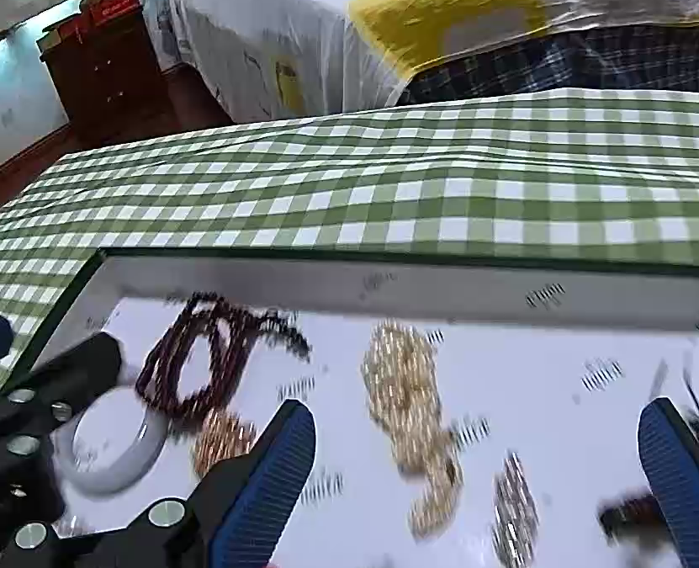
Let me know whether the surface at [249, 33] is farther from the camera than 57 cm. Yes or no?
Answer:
yes
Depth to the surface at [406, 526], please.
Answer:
16.7 cm from the camera.
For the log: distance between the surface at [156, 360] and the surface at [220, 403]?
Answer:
It comes to 4.6 cm.
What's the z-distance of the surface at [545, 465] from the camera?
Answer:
Close to 16.7 cm.
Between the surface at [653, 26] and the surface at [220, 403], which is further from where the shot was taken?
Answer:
It would be the surface at [653, 26].
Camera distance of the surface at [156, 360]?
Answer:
Its depth is about 24.5 cm.
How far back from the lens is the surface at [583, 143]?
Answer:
Roughly 33.7 cm.
